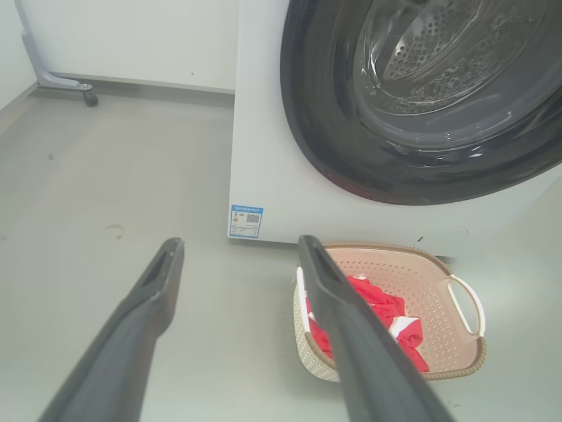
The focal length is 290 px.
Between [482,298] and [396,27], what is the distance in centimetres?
63.8

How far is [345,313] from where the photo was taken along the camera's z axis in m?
0.067

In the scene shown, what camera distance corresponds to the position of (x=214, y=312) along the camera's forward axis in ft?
1.886

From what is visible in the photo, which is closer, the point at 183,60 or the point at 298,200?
the point at 298,200

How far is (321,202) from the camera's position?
590 mm

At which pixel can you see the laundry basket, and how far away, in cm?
[434,275], 57.8 cm

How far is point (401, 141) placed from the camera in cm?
48.4

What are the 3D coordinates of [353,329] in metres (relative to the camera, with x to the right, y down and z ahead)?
(0.016, 0.026, 0.064)

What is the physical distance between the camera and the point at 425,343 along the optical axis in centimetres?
56.3

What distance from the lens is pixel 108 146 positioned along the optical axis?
2.913ft

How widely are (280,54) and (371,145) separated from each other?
0.656 ft

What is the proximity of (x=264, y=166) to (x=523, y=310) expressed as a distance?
2.307 feet

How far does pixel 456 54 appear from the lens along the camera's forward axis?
42.6 cm

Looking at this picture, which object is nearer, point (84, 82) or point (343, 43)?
point (343, 43)

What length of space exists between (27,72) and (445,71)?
4.261ft

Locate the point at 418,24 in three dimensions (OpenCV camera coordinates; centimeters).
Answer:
(17.8, -24.2, 39.8)

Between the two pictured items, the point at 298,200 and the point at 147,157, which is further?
the point at 147,157

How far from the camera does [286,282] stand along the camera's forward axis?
25.73 inches
